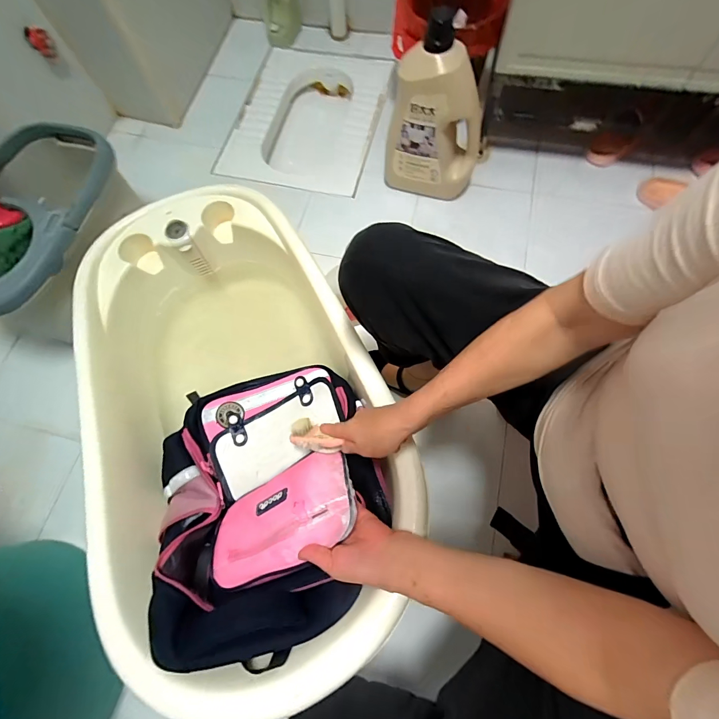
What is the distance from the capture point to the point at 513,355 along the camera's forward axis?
328mm

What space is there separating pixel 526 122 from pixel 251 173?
0.740m

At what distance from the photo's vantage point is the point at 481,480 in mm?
714

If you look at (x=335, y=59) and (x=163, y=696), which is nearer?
(x=163, y=696)

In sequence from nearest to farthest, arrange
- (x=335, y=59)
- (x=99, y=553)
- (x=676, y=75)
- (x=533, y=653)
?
(x=533, y=653), (x=99, y=553), (x=676, y=75), (x=335, y=59)

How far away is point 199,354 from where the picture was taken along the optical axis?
77.8 cm

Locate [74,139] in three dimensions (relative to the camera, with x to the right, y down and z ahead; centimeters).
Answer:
(-60.9, -46.9, 74.2)

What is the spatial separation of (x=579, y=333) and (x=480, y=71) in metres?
0.955

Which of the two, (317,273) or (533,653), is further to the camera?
(317,273)

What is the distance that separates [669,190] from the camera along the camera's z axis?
883 millimetres

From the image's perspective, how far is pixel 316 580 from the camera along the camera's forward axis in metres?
0.427

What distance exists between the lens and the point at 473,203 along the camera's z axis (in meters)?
0.963

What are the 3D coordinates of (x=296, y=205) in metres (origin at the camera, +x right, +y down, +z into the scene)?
(-0.179, -0.436, 0.983)

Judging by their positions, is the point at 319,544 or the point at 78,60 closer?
the point at 319,544

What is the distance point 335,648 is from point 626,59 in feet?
3.666

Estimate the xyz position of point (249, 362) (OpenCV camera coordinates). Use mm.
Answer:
(-251, 7, 797)

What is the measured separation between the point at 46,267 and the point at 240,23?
1091 mm

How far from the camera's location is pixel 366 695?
1.406 feet

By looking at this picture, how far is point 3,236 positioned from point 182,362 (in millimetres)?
363

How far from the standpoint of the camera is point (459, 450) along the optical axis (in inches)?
28.81

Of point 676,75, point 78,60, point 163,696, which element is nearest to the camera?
point 163,696

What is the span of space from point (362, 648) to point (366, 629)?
0.017 meters

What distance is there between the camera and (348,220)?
988 millimetres
